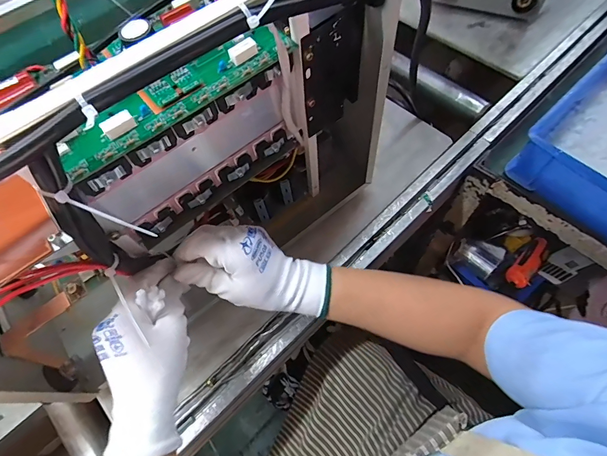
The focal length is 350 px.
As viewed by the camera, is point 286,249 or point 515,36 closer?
point 286,249

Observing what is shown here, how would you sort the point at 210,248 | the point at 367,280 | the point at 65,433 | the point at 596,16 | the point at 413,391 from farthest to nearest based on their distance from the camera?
1. the point at 596,16
2. the point at 413,391
3. the point at 65,433
4. the point at 367,280
5. the point at 210,248

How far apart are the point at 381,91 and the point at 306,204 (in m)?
0.205

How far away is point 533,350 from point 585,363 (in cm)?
3.6

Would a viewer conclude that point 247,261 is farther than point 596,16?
No

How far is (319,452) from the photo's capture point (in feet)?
1.768

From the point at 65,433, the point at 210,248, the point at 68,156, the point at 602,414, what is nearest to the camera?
the point at 602,414

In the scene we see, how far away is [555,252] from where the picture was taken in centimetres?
73.8

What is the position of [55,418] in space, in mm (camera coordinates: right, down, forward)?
(-300, 230, 422)

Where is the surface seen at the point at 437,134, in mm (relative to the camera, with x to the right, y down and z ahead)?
(209, -146, 544)

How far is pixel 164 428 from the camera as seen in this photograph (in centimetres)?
27.4

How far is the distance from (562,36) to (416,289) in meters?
0.627

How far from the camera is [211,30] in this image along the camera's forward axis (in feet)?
0.740

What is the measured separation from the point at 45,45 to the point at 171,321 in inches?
28.92

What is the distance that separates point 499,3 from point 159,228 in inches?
28.98

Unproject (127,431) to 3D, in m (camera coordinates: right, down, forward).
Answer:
(-0.137, 0.158, 0.271)

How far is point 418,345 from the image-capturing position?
36.6 cm

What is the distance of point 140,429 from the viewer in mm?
269

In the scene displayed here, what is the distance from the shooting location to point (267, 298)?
340 millimetres

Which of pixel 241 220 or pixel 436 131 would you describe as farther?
pixel 436 131

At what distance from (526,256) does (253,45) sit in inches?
27.35

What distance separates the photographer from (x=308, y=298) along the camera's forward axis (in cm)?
35.4

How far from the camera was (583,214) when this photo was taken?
0.446 metres
